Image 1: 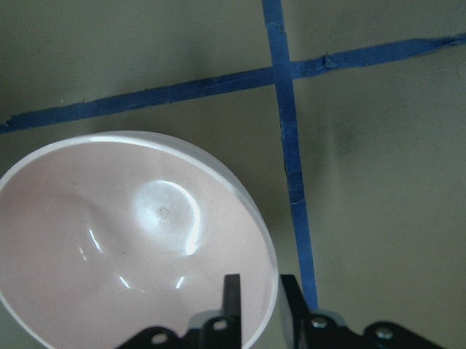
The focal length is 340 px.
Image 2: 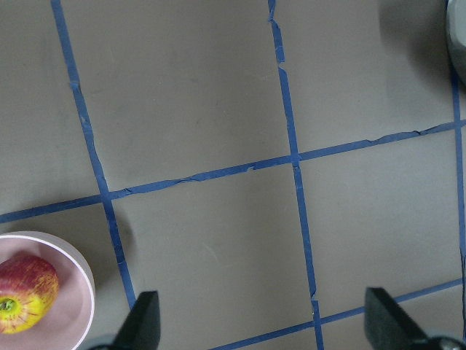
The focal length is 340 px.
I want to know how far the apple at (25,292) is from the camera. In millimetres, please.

333

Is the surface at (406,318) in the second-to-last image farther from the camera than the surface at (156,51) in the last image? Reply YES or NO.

NO.

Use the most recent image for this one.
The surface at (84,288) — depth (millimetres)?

399

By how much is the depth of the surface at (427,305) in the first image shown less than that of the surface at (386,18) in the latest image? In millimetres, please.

172

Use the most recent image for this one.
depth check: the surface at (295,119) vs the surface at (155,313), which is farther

surface at (295,119)

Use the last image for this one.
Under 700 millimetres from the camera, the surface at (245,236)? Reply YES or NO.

YES.

